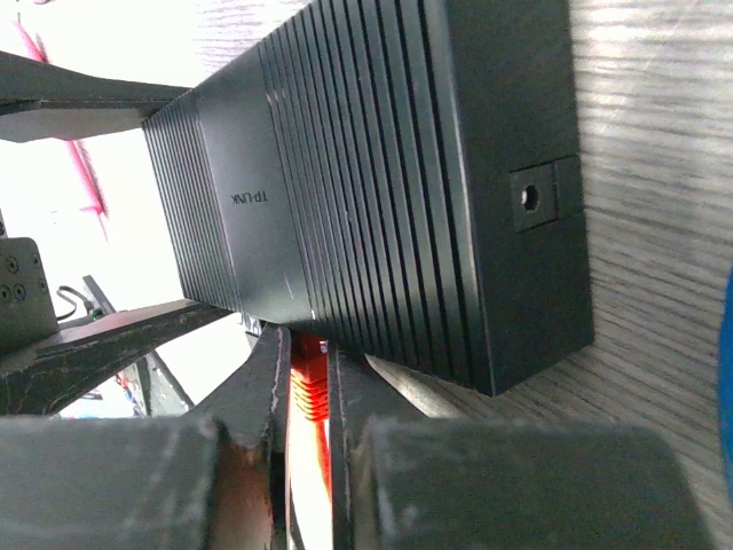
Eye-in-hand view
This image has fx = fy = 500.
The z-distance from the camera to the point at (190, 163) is 14 cm.
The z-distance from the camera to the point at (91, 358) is 14 cm.
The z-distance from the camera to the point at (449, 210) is 7 cm.
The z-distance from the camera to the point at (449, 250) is 7 cm.
